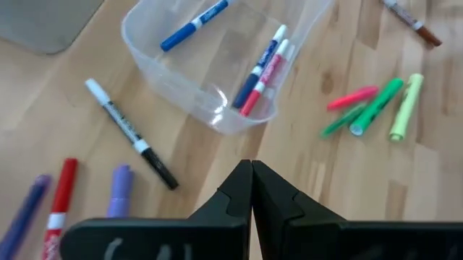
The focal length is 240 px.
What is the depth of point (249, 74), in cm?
28.7
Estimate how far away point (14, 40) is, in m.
0.223
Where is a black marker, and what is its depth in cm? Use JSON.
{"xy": [142, 147], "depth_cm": 22.3}
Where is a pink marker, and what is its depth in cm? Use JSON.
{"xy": [265, 78], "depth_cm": 27.5}
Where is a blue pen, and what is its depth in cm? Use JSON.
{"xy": [200, 21], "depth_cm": 27.0}
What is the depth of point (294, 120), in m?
0.288
